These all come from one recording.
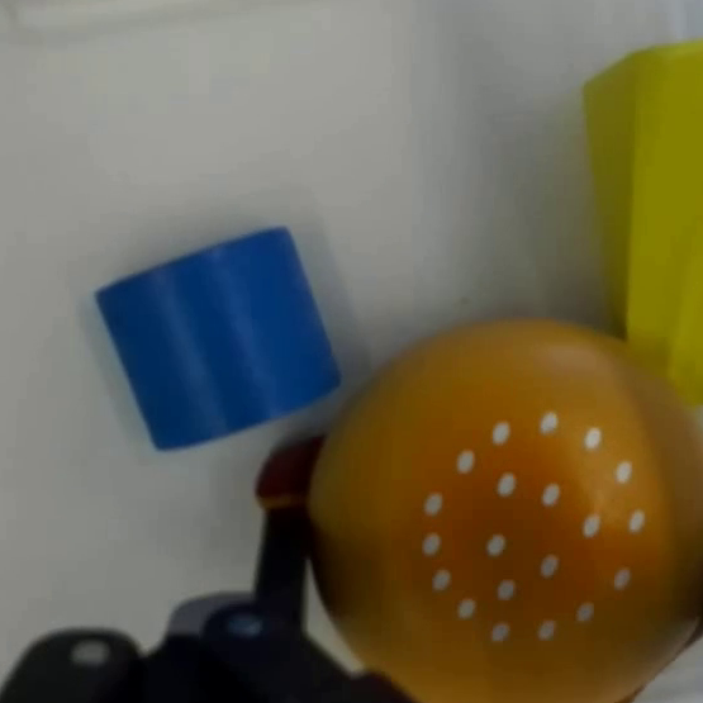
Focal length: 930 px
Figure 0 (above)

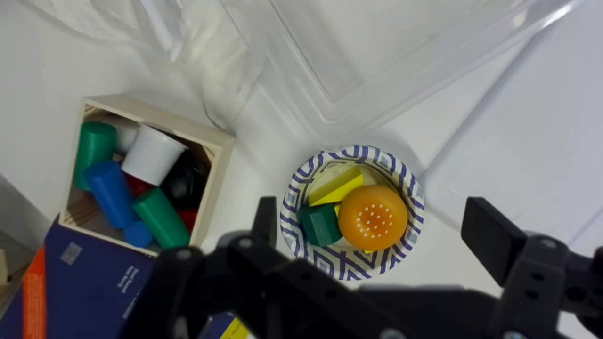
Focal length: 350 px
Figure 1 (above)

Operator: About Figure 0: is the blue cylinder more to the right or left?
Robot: left
